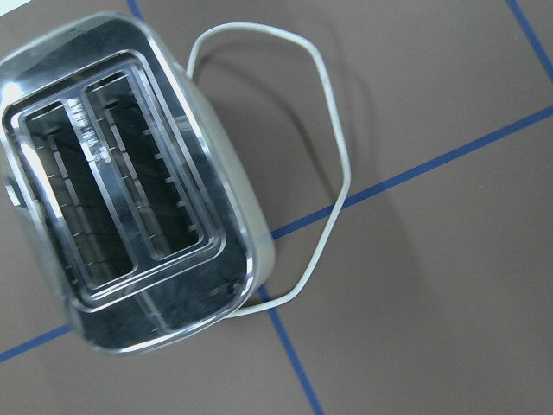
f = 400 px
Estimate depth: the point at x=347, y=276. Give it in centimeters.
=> 43.9 cm
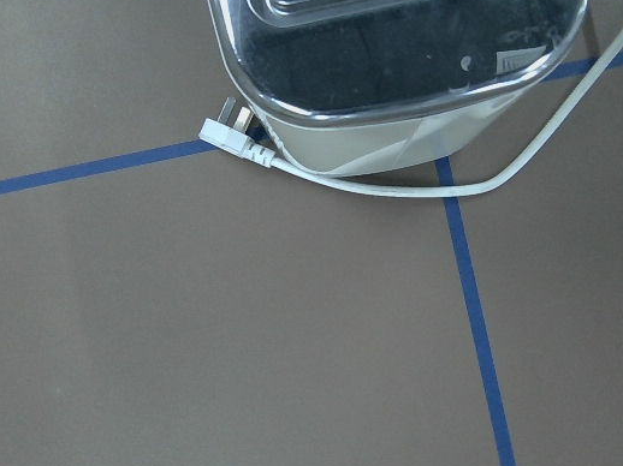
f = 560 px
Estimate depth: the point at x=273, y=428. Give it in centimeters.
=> 40.0 cm
